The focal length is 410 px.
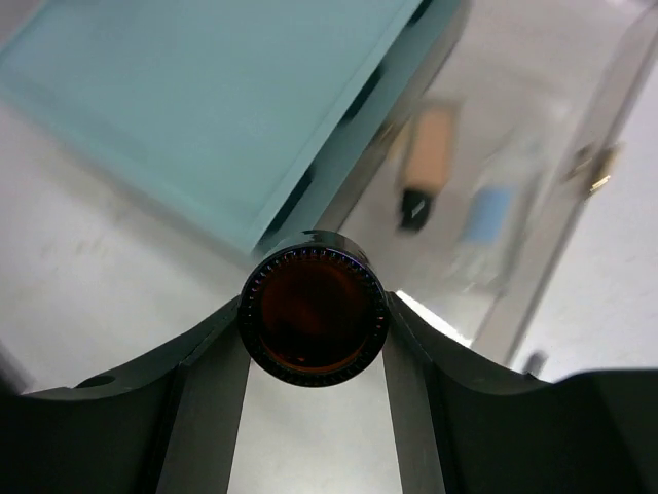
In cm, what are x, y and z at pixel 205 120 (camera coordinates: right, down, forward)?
(-7.6, -7.8, 24.4)

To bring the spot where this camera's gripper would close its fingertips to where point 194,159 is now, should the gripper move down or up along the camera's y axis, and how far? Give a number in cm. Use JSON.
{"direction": "up", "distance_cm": 7.2}

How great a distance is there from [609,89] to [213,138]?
1.335 ft

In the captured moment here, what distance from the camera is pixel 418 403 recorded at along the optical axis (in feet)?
0.263

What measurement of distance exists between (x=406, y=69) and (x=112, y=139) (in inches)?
8.94

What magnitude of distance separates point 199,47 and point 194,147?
7.4 centimetres

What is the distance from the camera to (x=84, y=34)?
270 millimetres

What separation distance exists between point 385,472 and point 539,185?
0.293 meters

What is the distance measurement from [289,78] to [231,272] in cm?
19.6

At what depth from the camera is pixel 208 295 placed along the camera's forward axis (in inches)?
14.86

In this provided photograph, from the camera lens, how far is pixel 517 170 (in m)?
0.392

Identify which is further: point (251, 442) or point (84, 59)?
point (251, 442)

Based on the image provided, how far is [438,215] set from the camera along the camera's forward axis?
384mm

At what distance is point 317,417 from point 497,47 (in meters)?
0.418

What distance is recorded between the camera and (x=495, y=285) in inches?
14.22

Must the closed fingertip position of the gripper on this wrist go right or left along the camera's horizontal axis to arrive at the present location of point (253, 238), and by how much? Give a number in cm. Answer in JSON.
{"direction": "left", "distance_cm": 3.7}

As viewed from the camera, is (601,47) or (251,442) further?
(601,47)

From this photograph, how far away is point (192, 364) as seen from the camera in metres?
0.083

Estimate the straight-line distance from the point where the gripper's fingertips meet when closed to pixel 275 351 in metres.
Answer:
0.025

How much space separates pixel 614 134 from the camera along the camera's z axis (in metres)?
0.397

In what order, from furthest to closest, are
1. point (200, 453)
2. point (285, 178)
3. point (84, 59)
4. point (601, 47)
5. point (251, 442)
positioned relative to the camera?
1. point (601, 47)
2. point (251, 442)
3. point (84, 59)
4. point (285, 178)
5. point (200, 453)

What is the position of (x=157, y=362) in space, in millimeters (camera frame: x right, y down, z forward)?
(-37, 24, 85)

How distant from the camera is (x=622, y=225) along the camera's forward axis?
0.369 metres

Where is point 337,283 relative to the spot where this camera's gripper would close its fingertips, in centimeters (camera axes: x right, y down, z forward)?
(0.7, -0.9, -2.1)

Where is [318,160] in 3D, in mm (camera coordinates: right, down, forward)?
(-10, -68, 310)

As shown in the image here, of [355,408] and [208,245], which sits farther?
[208,245]

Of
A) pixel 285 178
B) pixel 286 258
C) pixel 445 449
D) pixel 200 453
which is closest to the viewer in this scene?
pixel 445 449
